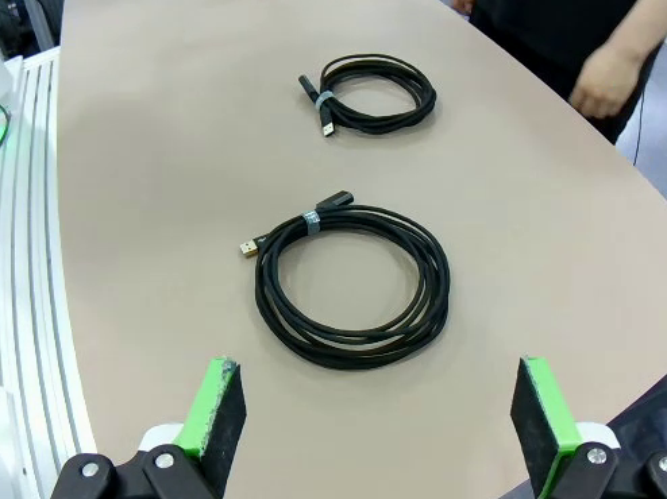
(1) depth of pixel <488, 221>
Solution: 17.1 in
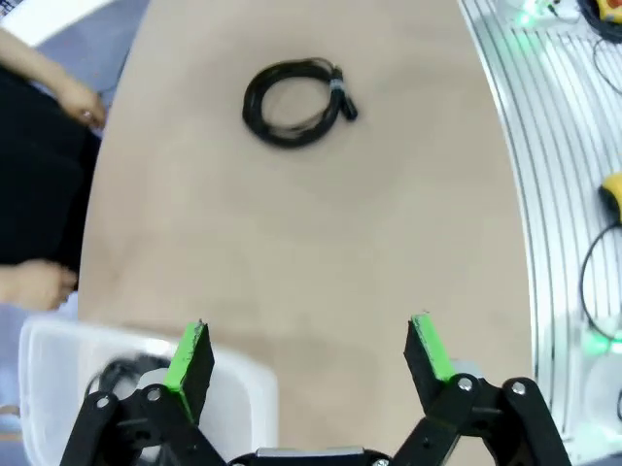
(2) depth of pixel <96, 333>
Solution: 11.8 in
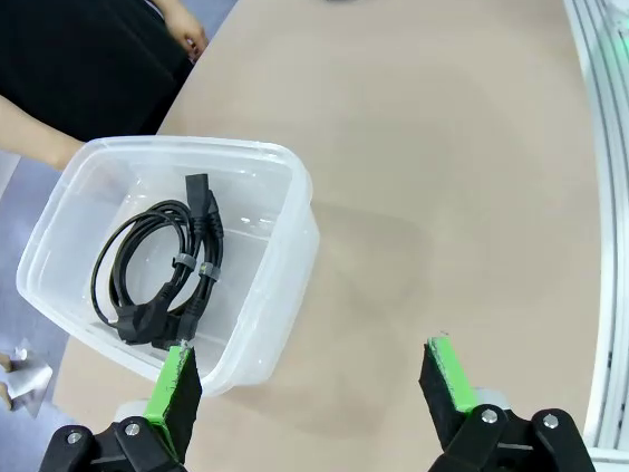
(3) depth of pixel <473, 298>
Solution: 13.4 in
